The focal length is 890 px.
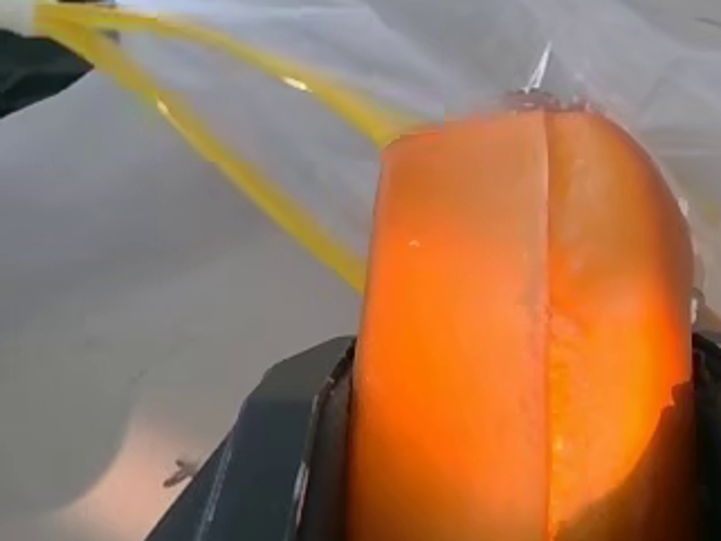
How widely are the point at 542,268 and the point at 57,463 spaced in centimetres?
16.5

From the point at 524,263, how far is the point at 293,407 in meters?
0.023

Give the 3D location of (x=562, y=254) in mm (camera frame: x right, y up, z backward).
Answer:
(18, 1, -76)

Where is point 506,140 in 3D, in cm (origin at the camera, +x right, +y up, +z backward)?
(1.4, 1.3, -8.5)

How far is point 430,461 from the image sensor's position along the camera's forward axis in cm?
7.1

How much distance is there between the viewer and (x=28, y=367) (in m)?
0.230

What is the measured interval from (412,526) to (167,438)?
0.481ft

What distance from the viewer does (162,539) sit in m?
0.065

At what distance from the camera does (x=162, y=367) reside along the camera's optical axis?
0.720 feet

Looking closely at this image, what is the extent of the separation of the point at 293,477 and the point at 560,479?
0.067 feet

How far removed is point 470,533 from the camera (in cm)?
6.8

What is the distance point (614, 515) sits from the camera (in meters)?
0.067

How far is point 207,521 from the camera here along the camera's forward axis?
6.4cm

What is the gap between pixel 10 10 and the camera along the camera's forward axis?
15.1 cm

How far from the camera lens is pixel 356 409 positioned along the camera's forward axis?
77 mm

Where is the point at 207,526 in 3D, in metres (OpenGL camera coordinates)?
(-0.011, -0.018, -0.063)
